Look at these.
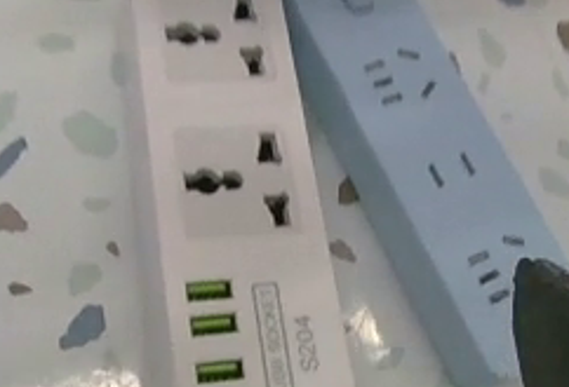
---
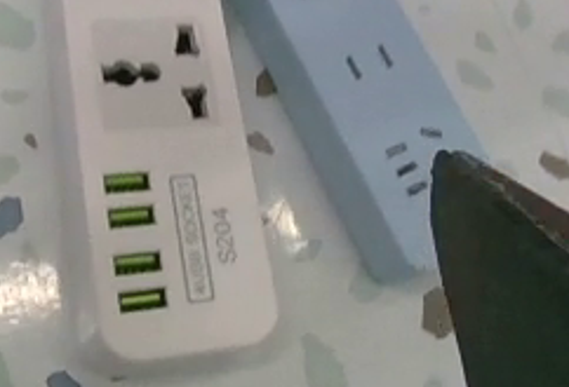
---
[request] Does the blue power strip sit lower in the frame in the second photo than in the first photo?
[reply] no
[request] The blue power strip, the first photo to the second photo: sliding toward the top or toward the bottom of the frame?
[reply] toward the top
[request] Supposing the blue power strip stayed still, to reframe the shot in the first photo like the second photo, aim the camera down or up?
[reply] down
